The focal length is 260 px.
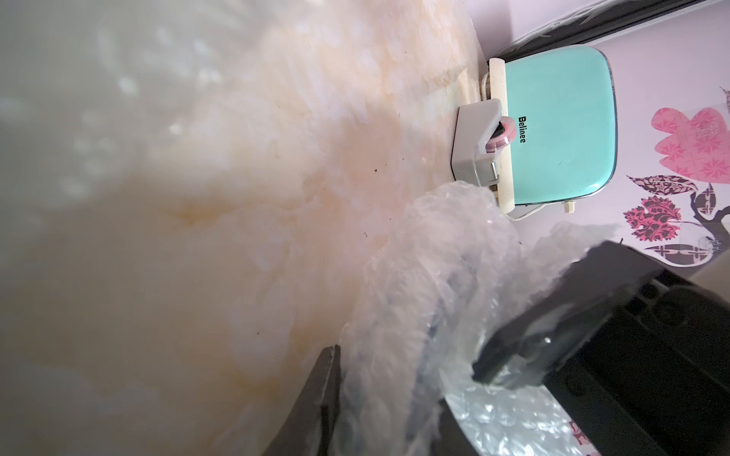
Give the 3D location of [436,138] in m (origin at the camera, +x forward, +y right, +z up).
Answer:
(0.261, 0.070, 0.079)

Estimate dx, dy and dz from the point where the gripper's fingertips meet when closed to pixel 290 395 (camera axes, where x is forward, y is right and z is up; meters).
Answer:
(0.002, -0.030, -0.012)

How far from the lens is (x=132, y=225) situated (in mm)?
61

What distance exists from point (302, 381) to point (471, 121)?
1.051ft

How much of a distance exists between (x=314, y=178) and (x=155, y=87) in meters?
0.06

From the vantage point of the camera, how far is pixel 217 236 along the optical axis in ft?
0.25

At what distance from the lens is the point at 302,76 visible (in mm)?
109

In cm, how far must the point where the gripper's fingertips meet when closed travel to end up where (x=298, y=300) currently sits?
3.6

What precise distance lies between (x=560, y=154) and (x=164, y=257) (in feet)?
1.80

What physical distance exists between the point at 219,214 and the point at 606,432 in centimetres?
16.7

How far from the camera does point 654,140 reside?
50.3cm

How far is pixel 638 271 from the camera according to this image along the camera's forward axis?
9.6 centimetres

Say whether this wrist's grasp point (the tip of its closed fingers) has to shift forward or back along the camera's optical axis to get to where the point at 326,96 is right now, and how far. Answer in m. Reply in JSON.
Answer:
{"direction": "forward", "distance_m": 0.026}

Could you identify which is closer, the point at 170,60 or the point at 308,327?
the point at 170,60

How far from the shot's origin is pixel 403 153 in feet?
0.63

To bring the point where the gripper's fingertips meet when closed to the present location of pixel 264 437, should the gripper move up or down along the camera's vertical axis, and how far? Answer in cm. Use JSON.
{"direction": "down", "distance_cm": 1.9}

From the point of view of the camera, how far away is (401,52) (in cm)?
19.9

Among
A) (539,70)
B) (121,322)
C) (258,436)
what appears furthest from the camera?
(539,70)

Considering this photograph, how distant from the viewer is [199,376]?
0.07 metres

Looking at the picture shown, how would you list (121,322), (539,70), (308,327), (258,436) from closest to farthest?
(121,322) → (258,436) → (308,327) → (539,70)

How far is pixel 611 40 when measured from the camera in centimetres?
53.1

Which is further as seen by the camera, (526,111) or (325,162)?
(526,111)

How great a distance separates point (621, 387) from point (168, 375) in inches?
6.44

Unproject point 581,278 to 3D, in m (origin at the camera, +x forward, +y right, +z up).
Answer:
(0.094, 0.079, -0.020)

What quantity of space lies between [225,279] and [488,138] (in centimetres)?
30.7

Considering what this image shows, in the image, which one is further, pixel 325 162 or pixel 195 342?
pixel 325 162

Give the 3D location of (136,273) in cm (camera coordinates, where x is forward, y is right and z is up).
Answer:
(6.1, -5.6, -1.2)
